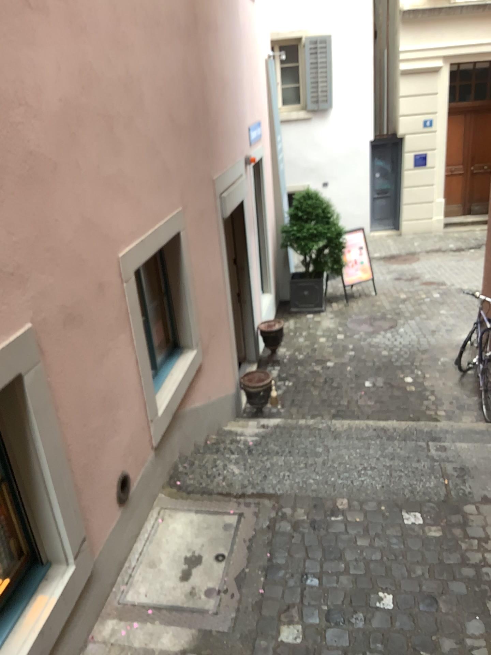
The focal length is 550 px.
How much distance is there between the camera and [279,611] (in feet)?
8.38

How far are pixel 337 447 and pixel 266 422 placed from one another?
3.70ft

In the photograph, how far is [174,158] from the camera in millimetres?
3861

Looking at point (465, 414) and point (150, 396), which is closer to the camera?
point (150, 396)

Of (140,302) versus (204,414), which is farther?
(204,414)

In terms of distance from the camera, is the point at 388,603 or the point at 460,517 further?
the point at 460,517

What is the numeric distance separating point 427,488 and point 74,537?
2.03 m

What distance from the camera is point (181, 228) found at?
3918 mm

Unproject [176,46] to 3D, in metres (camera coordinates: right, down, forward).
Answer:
(-0.50, -2.00, 4.02)

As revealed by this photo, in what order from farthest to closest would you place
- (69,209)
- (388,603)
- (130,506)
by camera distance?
1. (130,506)
2. (388,603)
3. (69,209)

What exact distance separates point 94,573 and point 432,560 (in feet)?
5.40

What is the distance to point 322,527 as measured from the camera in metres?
3.03

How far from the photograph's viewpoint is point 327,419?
16.2 ft

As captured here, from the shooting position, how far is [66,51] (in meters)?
2.40

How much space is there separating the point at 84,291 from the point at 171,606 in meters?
1.56

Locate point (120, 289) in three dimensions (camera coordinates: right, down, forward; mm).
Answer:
(-664, -167, 2939)

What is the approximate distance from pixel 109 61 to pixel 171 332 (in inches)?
70.7

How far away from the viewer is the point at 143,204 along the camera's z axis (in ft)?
10.7

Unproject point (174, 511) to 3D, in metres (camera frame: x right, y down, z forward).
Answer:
(-0.42, 1.13, 3.26)

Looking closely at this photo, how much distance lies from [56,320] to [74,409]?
424mm

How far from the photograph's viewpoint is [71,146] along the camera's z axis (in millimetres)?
2406

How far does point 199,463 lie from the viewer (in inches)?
148

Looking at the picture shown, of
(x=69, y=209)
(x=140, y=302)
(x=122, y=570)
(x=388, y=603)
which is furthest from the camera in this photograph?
(x=140, y=302)
